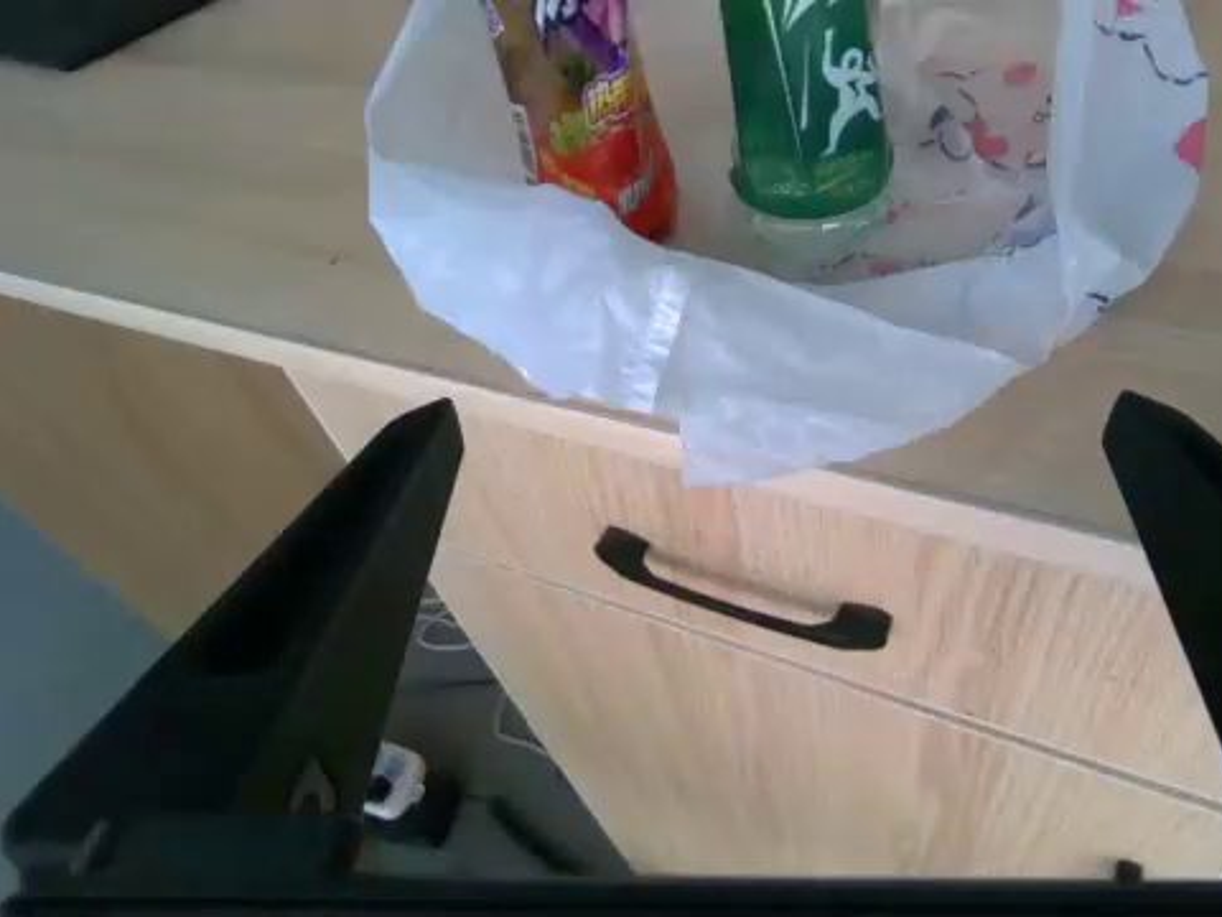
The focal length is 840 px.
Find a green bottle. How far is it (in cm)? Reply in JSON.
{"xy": [813, 141], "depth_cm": 31.3}
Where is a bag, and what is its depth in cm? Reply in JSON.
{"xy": [846, 380], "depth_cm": 24.3}
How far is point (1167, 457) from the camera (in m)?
0.112
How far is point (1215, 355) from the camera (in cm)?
29.2
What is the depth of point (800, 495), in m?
0.288
